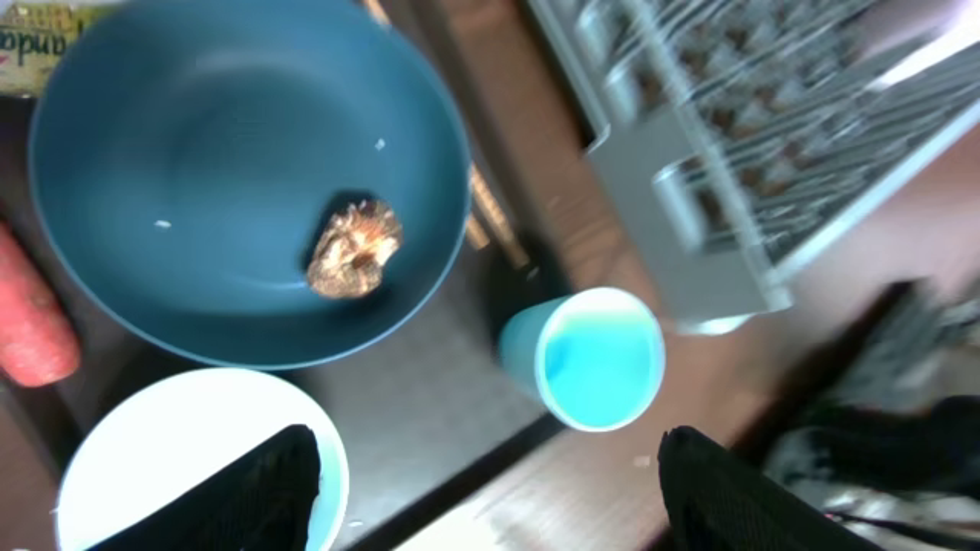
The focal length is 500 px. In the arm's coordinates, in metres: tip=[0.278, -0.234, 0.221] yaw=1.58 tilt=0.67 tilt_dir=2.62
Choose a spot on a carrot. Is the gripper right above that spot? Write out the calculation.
Carrot: at (39, 345)
Spot straight below the gripper: (352, 368)
Error right in the picture ≈ -0.145 m
Error up in the picture ≈ 0.013 m
Picture right, in the arm's axes = (cos(yaw), sin(yaw)) = (cos(1.58), sin(1.58)) = (-0.009, 1.000)
Picture up, in the arm's axes = (-sin(yaw), cos(yaw)) = (-1.000, -0.009)
Move = error right × picture right + error up × picture up = -0.145 × (-0.009, 1.000) + 0.013 × (-1.000, -0.009) = (-0.012, -0.145) m
Goal = tip + move = (0.278, -0.234) + (-0.012, -0.145) = (0.266, -0.379) m
Length of the move = √((-0.012)² + (-0.145)²) = 0.145 m
Lined up (within 0.02 m)? 0.145 ≥ 0.02, so no
